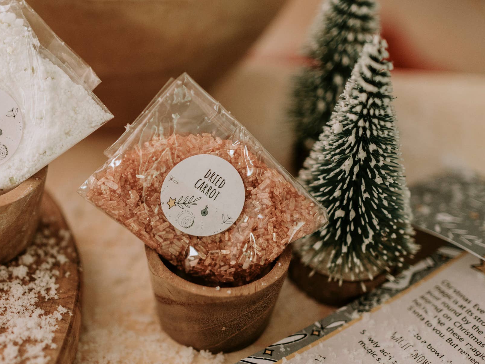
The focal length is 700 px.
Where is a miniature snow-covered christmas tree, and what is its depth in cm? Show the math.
Position in the image: (361, 179)
Edges: (353, 279), (372, 37)
Apparent span = sqrt((372 - 353)**2 + (279 - 37)**2) = 243 px
Real span ~ 10.9 cm
Depth = focal length * real span / apparent span = 700 * 10.9 / 243 = 31.4 cm
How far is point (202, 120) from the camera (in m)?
0.31
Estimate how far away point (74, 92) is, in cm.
29.4
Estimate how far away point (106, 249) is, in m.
0.38
